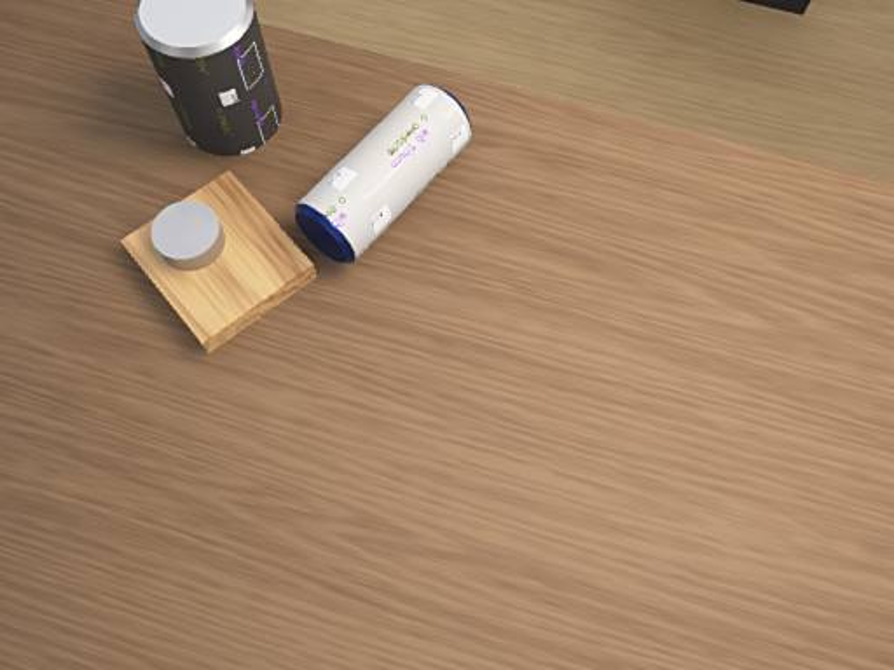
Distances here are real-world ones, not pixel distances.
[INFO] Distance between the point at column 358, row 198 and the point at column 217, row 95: 4.6 inches
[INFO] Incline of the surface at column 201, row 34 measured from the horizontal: 0 deg
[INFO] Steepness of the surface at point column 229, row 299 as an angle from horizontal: 0 deg
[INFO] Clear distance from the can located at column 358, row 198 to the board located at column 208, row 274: 0.4 inches
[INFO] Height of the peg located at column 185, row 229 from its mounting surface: 0.7 inches
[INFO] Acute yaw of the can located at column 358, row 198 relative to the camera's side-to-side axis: 52 deg
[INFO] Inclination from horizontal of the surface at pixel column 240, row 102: 90 deg
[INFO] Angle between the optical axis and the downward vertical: 23 deg
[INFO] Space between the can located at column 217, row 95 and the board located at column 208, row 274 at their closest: 0.8 inches
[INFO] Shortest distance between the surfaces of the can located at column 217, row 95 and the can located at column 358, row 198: 2.7 inches
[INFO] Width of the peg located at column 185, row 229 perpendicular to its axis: 1.7 inches
